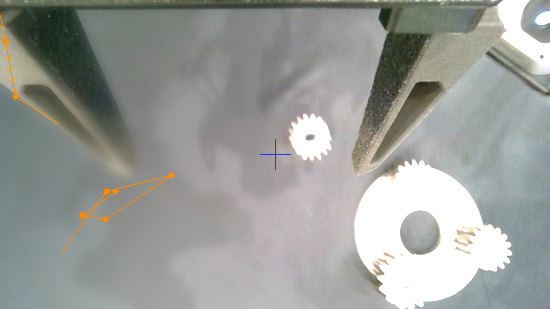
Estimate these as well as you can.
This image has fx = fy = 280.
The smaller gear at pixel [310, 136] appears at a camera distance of 29 centimetres.
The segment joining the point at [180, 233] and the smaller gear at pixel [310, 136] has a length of 17 centimetres.
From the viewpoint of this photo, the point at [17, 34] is 6 centimetres away.
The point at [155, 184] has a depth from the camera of 30 centimetres.
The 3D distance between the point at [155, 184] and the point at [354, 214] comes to 22 centimetres.
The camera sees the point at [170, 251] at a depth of 29 centimetres.
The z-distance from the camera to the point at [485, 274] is 30 centimetres.
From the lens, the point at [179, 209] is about 30 centimetres away.
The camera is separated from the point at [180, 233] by 30 centimetres.
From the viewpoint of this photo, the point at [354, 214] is 31 centimetres away.
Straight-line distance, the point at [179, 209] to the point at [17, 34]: 25 centimetres.
